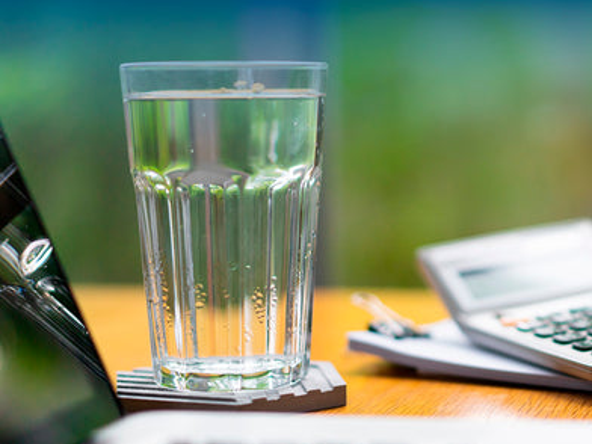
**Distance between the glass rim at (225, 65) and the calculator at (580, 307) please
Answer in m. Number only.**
0.231

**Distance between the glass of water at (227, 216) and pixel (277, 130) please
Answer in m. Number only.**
0.040

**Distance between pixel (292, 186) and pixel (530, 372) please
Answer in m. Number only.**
0.133

